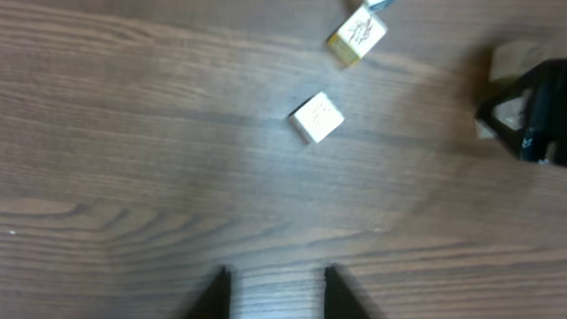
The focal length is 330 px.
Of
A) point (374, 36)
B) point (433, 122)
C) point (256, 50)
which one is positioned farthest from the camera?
point (433, 122)

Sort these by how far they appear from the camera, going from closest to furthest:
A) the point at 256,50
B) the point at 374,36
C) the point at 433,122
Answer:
the point at 374,36, the point at 256,50, the point at 433,122

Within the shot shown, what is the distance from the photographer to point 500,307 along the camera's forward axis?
1.072 ft

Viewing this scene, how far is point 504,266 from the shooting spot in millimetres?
326

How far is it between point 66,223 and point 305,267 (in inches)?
8.38

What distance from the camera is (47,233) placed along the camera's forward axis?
10.81 inches

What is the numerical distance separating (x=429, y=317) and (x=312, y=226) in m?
0.147

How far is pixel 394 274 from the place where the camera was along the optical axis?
313 millimetres

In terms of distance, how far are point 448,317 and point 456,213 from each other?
10.2cm

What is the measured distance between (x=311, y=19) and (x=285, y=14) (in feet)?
0.078

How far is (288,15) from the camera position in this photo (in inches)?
11.54

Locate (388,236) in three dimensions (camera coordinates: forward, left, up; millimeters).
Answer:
(311, -97, -72)

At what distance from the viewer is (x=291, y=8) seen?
0.962ft

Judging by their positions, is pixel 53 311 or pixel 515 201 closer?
pixel 53 311

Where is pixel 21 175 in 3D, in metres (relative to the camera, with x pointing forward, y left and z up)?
(0.271, 0.222, -0.014)

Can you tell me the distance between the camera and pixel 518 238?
326 millimetres

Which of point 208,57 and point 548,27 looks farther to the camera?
point 548,27

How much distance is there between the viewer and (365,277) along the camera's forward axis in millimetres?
309

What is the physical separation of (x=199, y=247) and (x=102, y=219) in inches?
3.41

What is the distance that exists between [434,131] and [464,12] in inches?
4.47

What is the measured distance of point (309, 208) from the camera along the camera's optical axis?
11.84 inches

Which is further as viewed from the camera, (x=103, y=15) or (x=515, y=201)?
(x=515, y=201)

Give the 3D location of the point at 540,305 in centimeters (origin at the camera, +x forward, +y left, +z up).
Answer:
(33.2, -25.6, -14.5)
